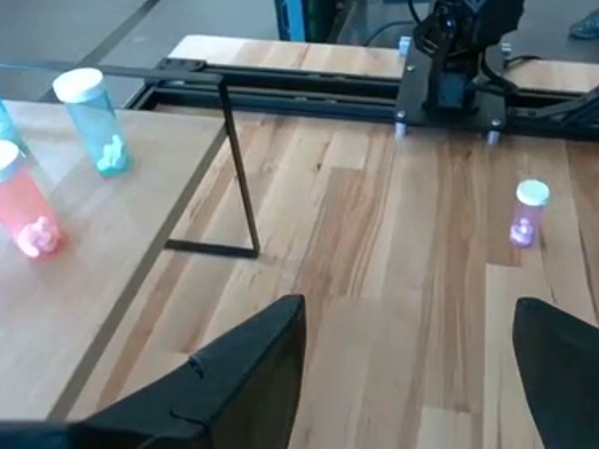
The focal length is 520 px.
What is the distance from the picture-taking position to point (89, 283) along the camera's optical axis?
0.937 ft

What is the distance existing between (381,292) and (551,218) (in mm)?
190

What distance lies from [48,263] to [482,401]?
0.959 feet

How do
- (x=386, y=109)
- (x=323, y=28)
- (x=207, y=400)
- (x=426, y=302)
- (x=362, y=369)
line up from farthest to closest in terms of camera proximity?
1. (x=323, y=28)
2. (x=386, y=109)
3. (x=426, y=302)
4. (x=362, y=369)
5. (x=207, y=400)

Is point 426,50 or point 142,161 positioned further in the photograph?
point 426,50

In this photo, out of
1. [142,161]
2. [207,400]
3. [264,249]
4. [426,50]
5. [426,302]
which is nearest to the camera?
[207,400]

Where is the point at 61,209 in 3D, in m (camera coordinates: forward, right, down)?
(0.329, -0.139, -0.009)

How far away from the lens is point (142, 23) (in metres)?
2.877

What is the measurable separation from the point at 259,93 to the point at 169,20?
8.165ft

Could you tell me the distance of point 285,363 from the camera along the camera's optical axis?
0.087 m

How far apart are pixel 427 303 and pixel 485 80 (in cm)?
29.6

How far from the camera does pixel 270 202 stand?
53.6 cm

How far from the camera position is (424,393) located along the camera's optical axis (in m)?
0.371

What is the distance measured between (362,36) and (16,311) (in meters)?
2.247

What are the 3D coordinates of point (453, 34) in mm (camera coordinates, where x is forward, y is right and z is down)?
(520, 159, -196)

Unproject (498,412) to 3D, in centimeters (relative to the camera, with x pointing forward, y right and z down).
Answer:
(35.3, 14.2, 13.5)

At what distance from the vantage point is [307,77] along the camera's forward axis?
2.187 ft

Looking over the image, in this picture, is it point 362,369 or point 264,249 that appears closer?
point 362,369

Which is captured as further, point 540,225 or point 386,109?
point 386,109

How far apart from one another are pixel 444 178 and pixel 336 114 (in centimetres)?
16.5

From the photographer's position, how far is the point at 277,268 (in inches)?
18.62

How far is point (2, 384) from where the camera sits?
9.76 inches

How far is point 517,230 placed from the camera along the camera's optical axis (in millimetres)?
455
